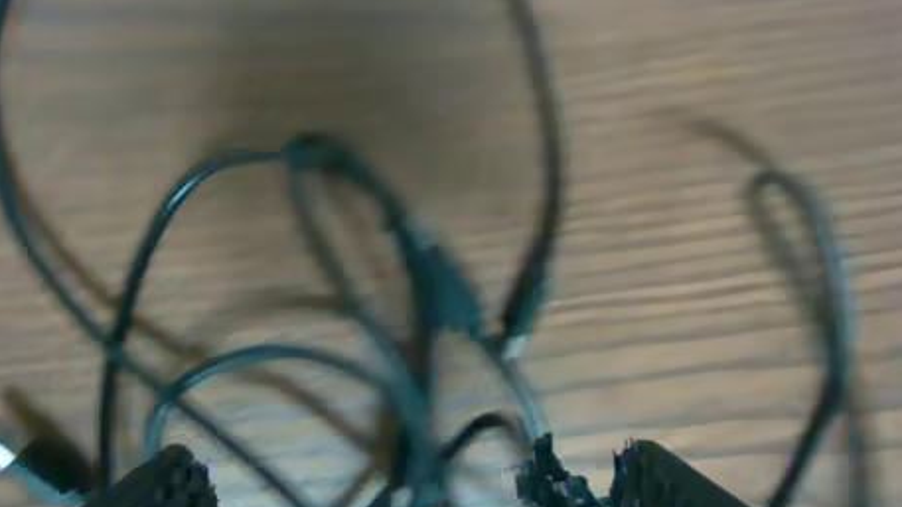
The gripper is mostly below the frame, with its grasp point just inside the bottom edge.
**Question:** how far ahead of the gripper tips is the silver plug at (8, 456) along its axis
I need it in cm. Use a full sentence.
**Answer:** To be level with the silver plug at (8, 456), the gripper must still advance 7.2 cm.

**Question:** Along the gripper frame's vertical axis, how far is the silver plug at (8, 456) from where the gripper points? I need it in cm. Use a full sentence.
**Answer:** The up/down offset of the silver plug at (8, 456) from the tool axis, in the tool frame, is 6.4 cm down.

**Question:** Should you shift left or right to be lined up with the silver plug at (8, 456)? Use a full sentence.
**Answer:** To reach the silver plug at (8, 456), the hand has to go left.

